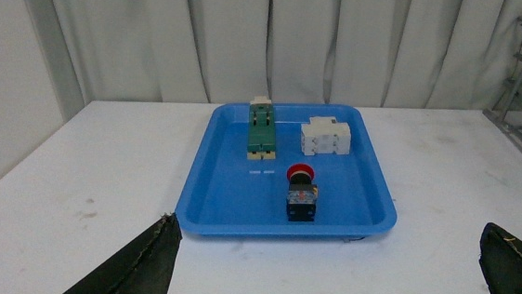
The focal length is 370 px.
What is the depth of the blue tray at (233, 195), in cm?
51.6
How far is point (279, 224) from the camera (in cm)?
47.1
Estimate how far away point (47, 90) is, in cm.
65.8
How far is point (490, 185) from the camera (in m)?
0.548
